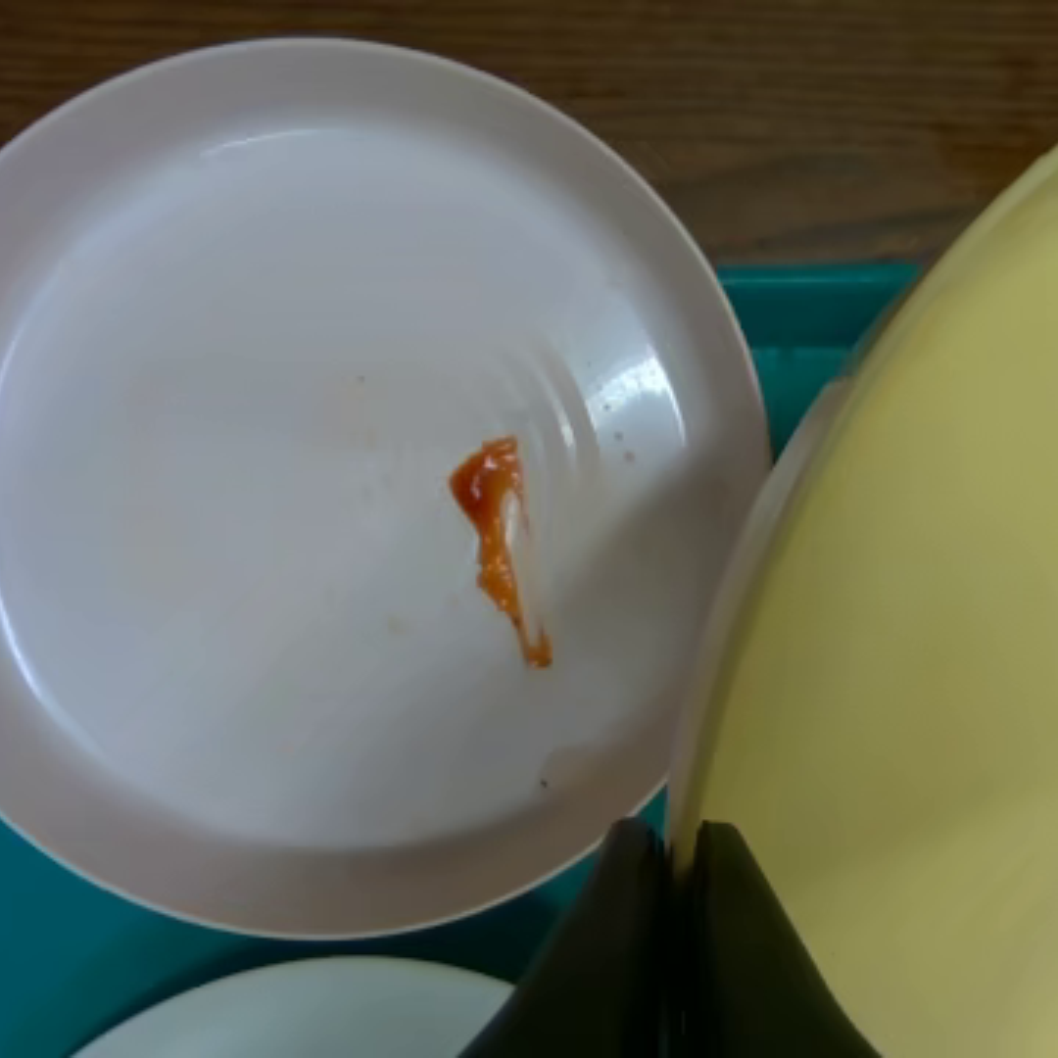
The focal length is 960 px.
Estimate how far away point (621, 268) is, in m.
0.206
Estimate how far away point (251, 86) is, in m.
0.191
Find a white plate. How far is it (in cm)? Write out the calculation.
Position in the image: (307, 268)
Opposite edges: (151, 902), (437, 59)
Size in pixels = √((437 − 151)² + (902 − 59)²) = 890 px
Actual size ≈ 18.5 cm
Depth = focal length × actual size ÷ size in pixels = 960 × 18.5 ÷ 890 = 20.0 cm
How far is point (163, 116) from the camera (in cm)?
19.1
